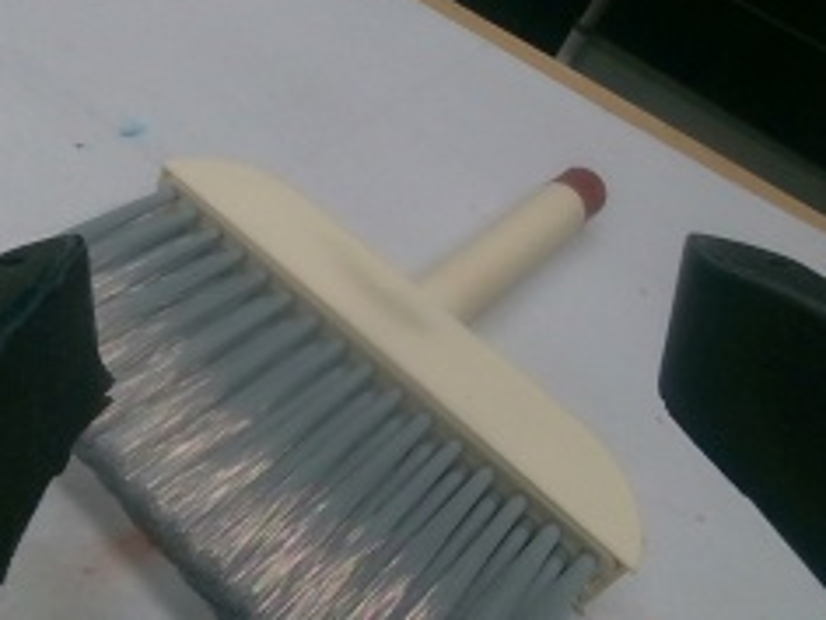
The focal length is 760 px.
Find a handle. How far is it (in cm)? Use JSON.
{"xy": [509, 246], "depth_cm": 27.1}
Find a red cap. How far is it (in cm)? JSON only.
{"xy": [575, 176], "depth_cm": 31.0}
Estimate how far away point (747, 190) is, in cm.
42.7
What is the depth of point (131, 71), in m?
0.294
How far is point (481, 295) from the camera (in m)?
0.254
